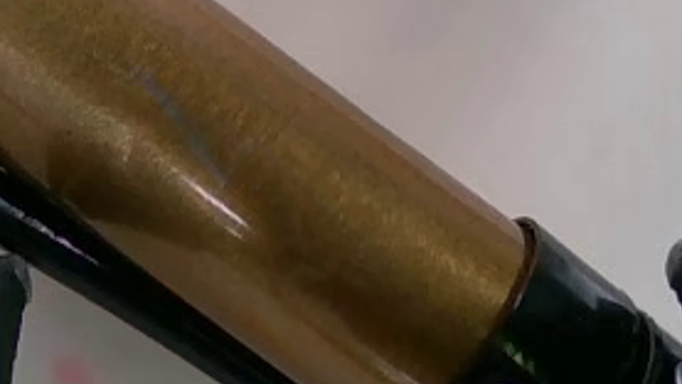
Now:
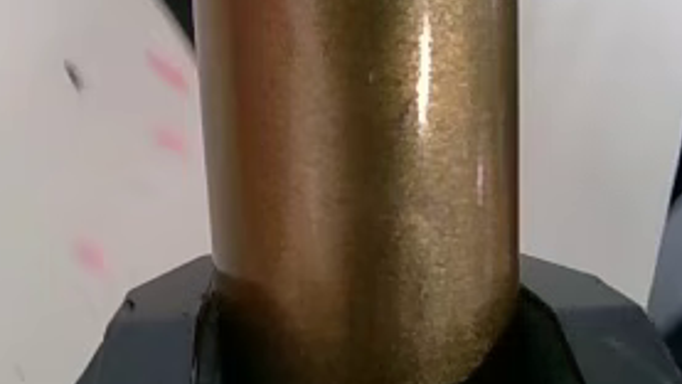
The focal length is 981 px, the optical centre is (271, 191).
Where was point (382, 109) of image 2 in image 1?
moved
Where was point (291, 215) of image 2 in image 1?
moved
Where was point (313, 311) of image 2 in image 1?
moved
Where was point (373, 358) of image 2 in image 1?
moved
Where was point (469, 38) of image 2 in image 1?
moved
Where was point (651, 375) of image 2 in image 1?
on the gripper
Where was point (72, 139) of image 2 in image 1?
hidden
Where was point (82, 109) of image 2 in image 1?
hidden
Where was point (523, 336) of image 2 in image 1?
on the gripper
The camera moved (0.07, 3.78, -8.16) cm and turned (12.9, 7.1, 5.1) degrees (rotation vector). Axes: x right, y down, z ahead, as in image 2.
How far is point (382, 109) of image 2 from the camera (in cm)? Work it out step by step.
In image 1: it moved, so can't triangulate
Depth ~ 7.4 cm
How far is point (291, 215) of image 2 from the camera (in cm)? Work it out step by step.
In image 1: it moved, so can't triangulate
Depth ~ 7.6 cm
